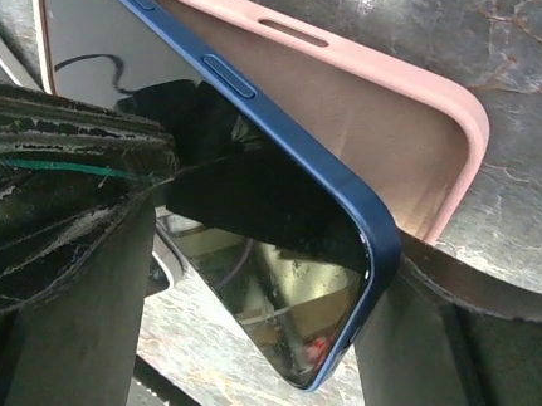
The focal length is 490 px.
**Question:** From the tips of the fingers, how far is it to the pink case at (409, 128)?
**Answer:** 53 mm.

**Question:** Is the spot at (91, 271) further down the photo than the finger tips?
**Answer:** Yes.

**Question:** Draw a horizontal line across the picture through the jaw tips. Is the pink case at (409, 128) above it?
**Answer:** Yes.

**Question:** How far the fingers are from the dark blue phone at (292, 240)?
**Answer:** 46 mm.

